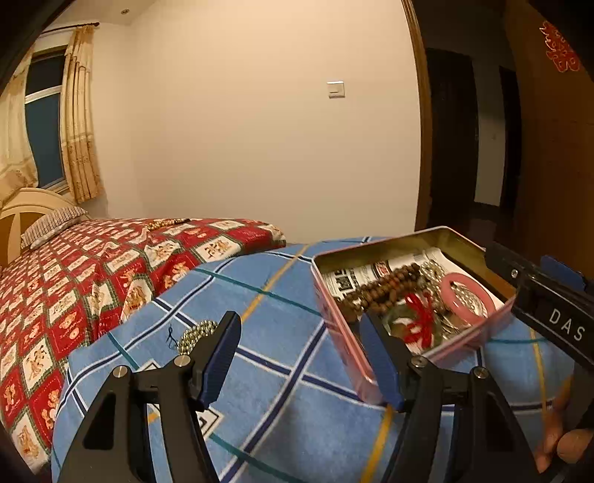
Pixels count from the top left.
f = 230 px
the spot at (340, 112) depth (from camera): 40.6 in
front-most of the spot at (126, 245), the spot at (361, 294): the spot at (361, 294)
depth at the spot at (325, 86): 38.3 in
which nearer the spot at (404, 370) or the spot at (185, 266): the spot at (404, 370)
